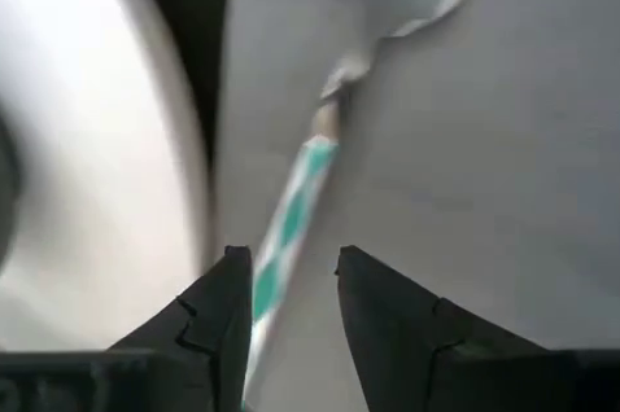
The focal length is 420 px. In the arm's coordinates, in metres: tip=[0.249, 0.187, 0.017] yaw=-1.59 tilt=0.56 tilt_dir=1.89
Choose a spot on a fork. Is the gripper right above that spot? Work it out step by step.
Fork: at (297, 211)
Going straight down, the gripper lands at: (337, 225)
Gap right in the image ≈ -0.013 m
Gap up in the image ≈ 0.001 m
Image right, in the arm's axes = (cos(yaw), sin(yaw)) = (cos(-1.59), sin(-1.59)) = (-0.019, -1.000)
Image up, in the arm's axes = (-sin(yaw), cos(yaw)) = (1.000, -0.019)
Move = gap right * image right + gap up * image up = -0.013 * (-0.019, -1.000) + 0.001 * (1.000, -0.019) = (0.001, 0.013) m
New position = tip + move = (0.249, 0.187) + (0.001, 0.013) = (0.250, 0.200) m
Length of the move = sqrt(0.001^2 + 0.013^2) = 0.013 m
Lined up (within 0.02 m)? 0.013 < 0.02, so yes
